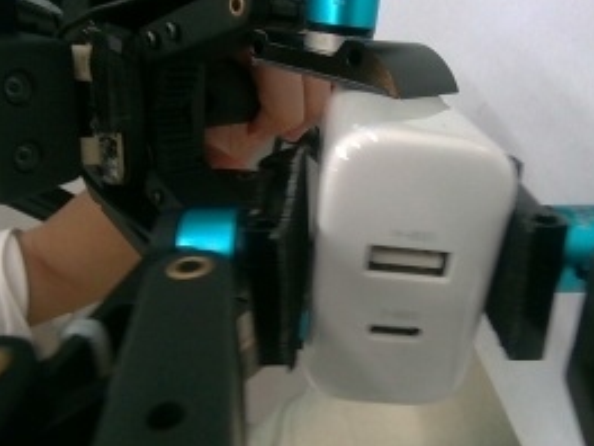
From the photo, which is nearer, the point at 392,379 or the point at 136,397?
the point at 136,397

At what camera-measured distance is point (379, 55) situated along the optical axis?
9.3cm

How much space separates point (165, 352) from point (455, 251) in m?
0.049

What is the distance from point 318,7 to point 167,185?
77 millimetres

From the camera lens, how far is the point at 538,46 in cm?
23.6

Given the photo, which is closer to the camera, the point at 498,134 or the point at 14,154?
the point at 14,154

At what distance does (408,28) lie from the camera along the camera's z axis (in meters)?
0.358

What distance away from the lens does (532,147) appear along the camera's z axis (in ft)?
0.683

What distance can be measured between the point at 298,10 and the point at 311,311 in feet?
0.235

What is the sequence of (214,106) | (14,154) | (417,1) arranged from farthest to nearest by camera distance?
(417,1) → (214,106) → (14,154)

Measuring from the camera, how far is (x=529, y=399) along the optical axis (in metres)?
0.158

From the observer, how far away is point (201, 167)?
0.167 metres

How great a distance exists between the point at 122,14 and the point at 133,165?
44 millimetres

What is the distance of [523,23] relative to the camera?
0.254 m

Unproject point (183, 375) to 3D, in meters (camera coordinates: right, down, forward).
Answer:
(-0.013, 0.018, 0.059)

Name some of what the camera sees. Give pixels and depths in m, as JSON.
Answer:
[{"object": "USB port", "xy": [408, 260], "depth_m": 0.088}]

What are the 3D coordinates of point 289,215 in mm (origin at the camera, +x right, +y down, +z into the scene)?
(-1, -1, 88)

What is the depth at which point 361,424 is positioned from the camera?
36.5 centimetres
